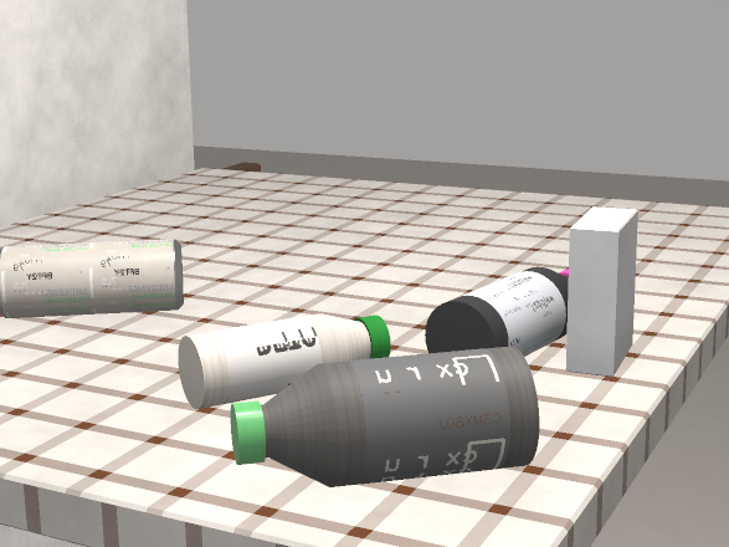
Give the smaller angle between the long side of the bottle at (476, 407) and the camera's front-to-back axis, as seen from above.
around 76 deg
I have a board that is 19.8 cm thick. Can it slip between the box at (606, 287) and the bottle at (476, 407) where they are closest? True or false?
false
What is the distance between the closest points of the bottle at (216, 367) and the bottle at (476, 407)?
around 8.0 cm
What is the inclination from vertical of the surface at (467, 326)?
around 0 deg
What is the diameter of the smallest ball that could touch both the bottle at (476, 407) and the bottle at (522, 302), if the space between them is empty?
around 7.5 cm
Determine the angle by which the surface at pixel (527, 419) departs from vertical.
around 9 deg
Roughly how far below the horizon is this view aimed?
around 15 deg
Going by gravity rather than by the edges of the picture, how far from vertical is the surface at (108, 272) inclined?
around 22 deg
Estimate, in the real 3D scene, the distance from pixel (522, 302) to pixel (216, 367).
around 19.8 cm
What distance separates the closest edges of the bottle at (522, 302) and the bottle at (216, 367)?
around 2.3 cm
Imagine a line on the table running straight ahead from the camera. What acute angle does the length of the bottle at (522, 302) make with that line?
around 38 deg
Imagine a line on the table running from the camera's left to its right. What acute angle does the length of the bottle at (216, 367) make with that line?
around 29 deg
